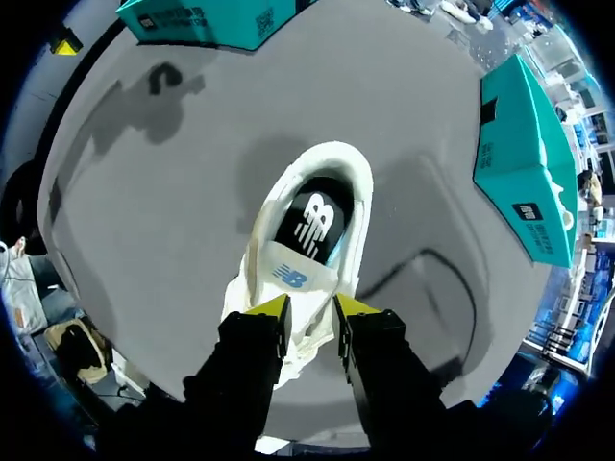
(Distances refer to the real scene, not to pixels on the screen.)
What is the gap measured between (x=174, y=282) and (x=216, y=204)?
0.406 feet

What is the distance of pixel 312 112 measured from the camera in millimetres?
231

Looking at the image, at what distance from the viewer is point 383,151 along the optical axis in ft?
0.785

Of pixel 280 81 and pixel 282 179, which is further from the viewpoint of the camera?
pixel 280 81

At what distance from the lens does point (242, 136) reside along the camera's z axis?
0.737 feet

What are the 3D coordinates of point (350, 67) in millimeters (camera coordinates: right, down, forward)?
(56, -226, 234)

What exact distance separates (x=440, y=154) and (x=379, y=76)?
0.149m

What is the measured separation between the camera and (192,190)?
220 mm

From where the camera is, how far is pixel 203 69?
0.710ft

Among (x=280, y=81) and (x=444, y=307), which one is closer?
(x=280, y=81)

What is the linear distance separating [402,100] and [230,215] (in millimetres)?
286

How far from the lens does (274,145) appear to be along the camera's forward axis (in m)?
0.228

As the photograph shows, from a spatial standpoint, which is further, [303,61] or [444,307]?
[444,307]

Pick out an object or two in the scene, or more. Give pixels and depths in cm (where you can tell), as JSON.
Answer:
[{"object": "tongue", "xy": [293, 279], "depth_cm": 13.5}, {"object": "dark insole", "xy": [313, 225]}]

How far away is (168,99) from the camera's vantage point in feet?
0.698

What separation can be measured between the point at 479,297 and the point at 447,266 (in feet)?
0.425

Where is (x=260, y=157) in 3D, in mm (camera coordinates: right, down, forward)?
(-60, -75, 227)

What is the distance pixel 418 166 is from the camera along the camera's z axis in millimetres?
244
